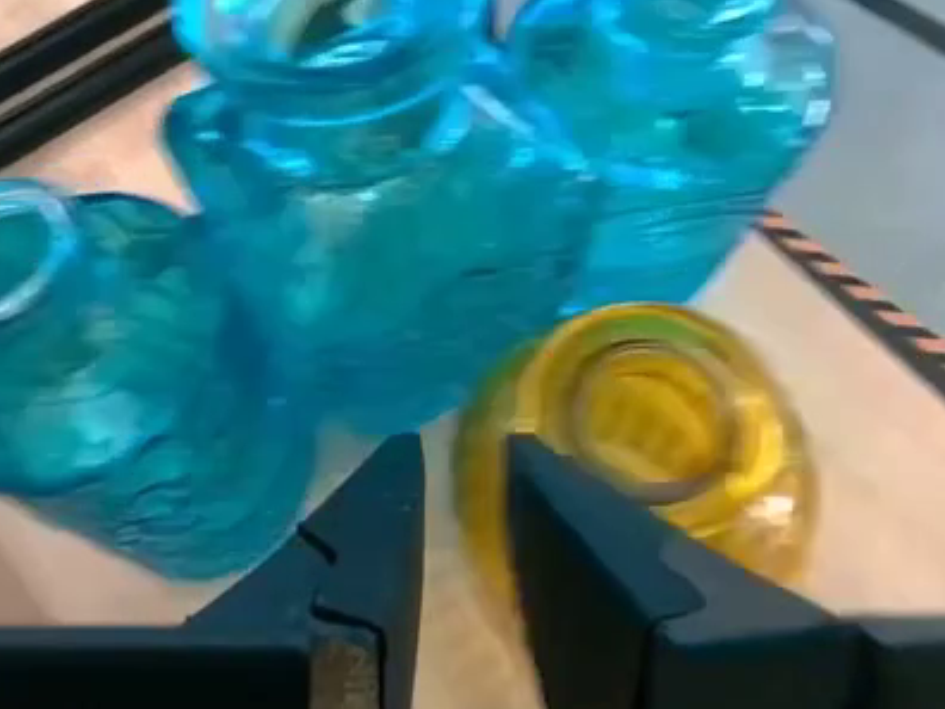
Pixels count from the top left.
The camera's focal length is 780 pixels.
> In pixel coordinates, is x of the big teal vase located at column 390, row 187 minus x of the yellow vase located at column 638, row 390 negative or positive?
negative
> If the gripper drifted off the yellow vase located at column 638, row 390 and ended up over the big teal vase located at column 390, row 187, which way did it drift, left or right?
left
